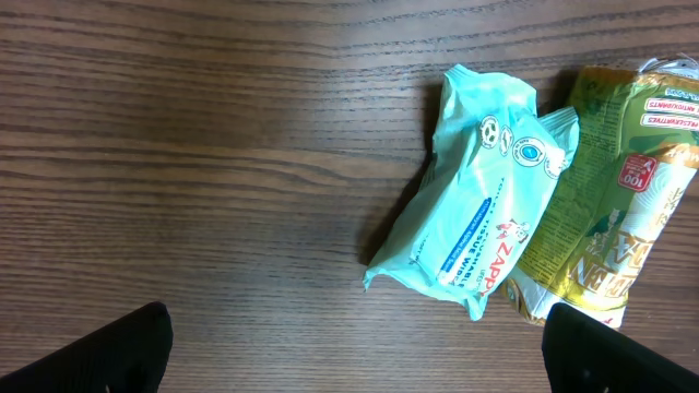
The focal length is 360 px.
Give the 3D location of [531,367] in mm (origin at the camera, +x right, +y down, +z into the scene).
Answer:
(125, 118, 243)

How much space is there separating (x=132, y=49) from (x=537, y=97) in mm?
204

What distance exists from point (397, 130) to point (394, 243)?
5.9cm

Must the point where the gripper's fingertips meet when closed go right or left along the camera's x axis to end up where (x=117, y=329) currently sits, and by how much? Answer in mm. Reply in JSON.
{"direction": "left", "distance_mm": 50}

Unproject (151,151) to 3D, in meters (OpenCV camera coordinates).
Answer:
(-0.101, -0.023, 0.178)

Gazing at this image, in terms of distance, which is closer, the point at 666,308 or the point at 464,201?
the point at 464,201

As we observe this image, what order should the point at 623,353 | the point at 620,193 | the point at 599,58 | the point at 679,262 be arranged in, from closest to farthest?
the point at 623,353, the point at 620,193, the point at 599,58, the point at 679,262

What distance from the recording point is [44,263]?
7.47 inches

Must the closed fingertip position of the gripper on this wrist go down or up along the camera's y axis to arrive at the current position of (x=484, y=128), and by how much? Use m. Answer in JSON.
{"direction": "up", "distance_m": 0.064}

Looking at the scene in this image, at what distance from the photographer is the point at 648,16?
18.1 cm

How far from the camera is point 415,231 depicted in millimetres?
172

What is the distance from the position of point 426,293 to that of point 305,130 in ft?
0.354

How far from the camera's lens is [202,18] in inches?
6.41

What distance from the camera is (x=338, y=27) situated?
16.9 cm

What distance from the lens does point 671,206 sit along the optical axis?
5.83 inches

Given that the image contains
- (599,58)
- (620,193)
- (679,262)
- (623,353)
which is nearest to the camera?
(623,353)

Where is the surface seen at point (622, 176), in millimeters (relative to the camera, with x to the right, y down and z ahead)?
(121, -10, 156)

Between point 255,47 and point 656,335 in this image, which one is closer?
point 255,47

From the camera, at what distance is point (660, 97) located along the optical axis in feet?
0.464

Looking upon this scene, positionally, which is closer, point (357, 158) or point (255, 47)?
point (255, 47)

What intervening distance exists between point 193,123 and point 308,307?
121 millimetres

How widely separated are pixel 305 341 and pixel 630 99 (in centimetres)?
20.8

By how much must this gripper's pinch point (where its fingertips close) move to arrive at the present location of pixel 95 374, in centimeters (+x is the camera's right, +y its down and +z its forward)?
(-5.0, 0.2, -2.6)

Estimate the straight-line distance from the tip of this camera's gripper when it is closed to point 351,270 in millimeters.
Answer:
113

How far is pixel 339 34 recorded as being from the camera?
0.559ft

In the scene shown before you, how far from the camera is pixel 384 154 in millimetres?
190
